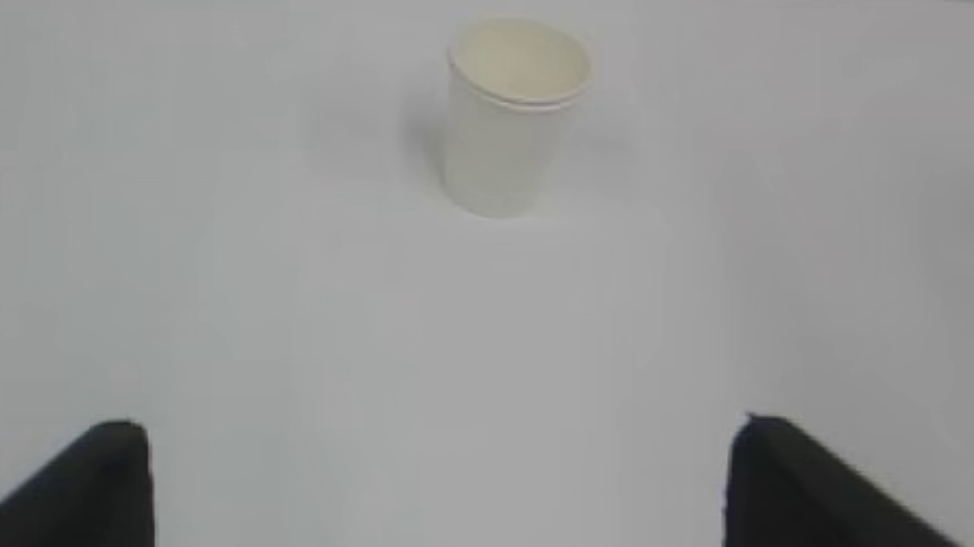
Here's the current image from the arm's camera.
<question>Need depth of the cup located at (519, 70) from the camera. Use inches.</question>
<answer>Estimated at 21.4 in.</answer>
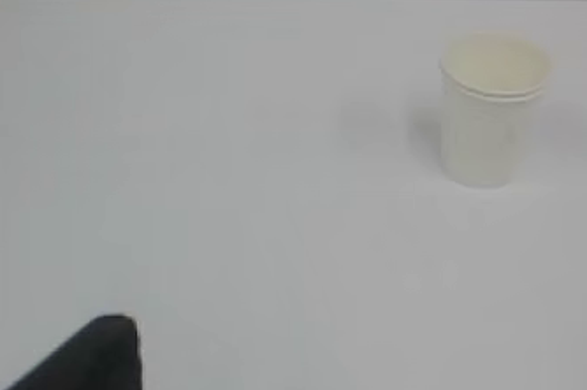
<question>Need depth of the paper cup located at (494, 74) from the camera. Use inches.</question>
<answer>Estimated at 22.3 in.</answer>
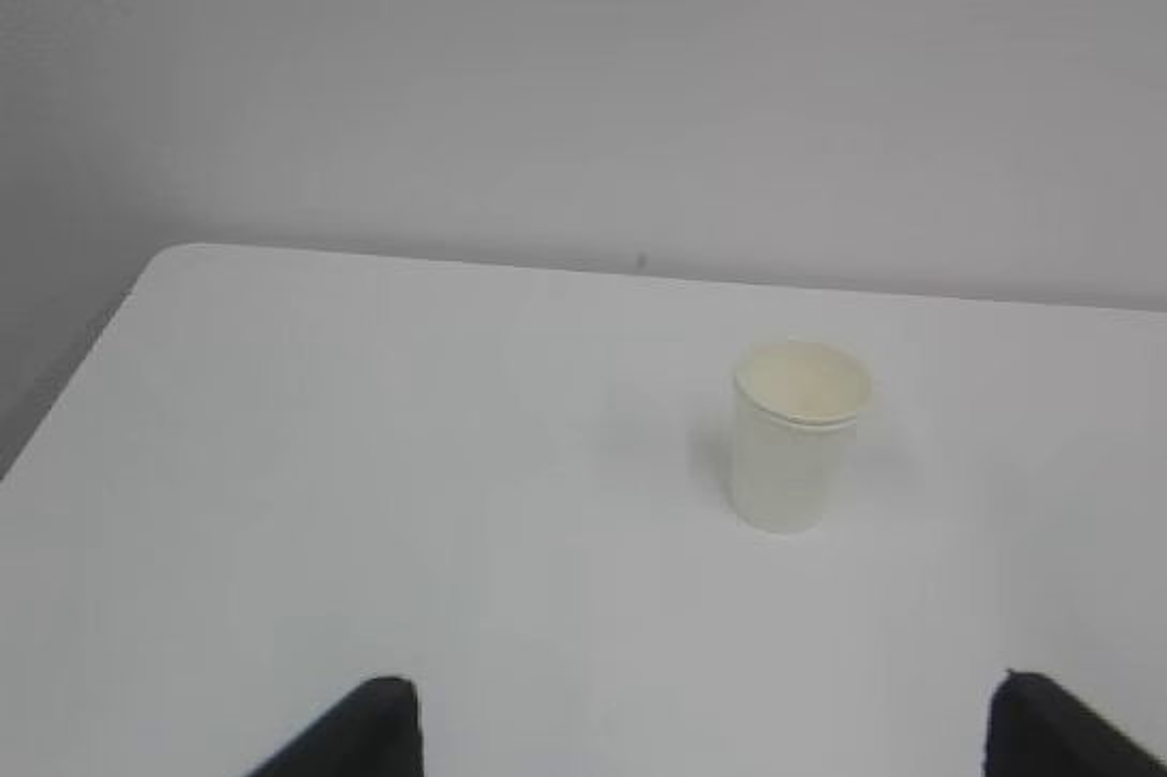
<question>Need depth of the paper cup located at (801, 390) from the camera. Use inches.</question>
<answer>Estimated at 21.6 in.</answer>
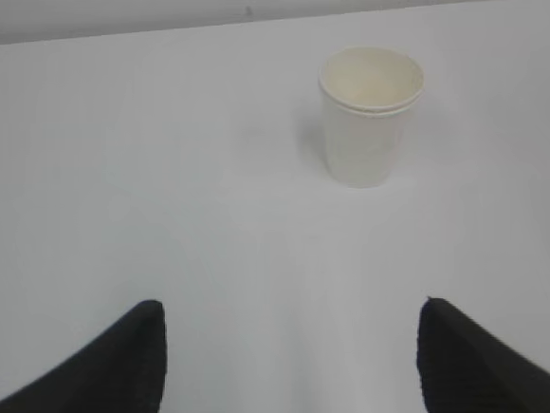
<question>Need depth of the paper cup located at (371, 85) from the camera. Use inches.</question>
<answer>Estimated at 13.1 in.</answer>
